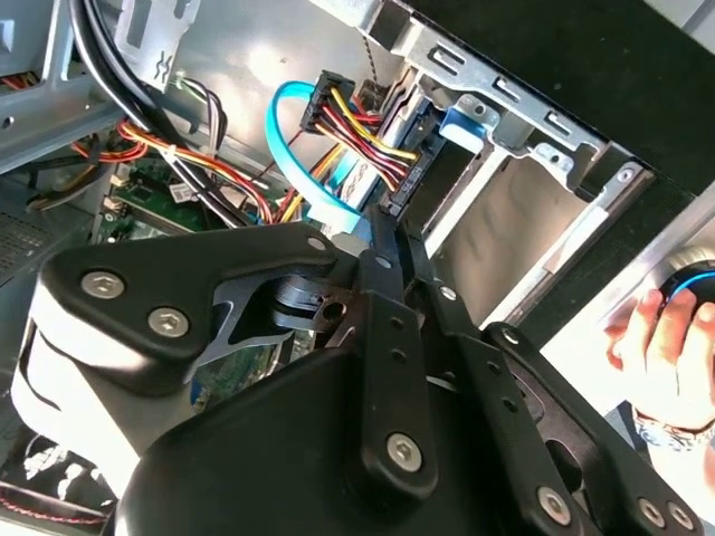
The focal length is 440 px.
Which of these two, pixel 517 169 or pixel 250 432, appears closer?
pixel 250 432

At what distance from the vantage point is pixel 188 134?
12.68 inches

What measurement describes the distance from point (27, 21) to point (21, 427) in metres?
0.290

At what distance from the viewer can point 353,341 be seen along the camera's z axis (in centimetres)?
9.2

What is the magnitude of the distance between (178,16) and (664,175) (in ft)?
0.797

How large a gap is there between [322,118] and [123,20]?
0.493 feet

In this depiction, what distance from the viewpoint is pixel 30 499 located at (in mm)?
303

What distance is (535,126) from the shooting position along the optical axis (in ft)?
0.500

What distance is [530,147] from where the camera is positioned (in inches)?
6.61

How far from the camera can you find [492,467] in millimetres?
74

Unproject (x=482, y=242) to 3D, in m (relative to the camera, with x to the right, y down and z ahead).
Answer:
(0.084, -0.015, 0.294)

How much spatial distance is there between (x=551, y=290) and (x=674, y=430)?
1.132 ft

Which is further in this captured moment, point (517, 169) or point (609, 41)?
point (517, 169)

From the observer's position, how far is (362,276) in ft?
0.374

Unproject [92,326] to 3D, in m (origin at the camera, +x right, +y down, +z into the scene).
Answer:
(-0.040, 0.009, 0.066)

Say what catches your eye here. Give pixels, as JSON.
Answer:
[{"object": "light-blue data cable", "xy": [276, 146]}]

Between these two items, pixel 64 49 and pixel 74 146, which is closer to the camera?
pixel 64 49

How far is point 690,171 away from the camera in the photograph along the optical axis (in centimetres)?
15.2
